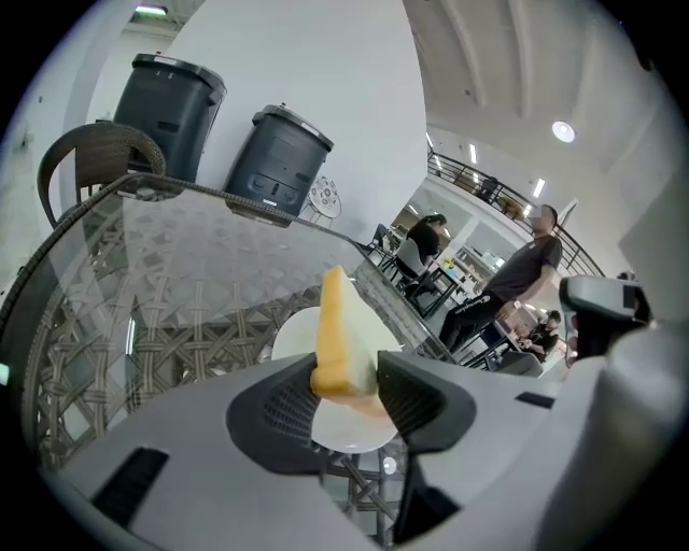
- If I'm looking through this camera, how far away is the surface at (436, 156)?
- 4.68 meters
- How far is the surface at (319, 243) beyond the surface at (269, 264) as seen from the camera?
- 0.16 meters
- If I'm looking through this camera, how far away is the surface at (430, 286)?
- 2.12 meters
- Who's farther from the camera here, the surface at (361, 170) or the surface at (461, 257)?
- the surface at (461, 257)
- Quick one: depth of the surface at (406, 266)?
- 1.85 meters
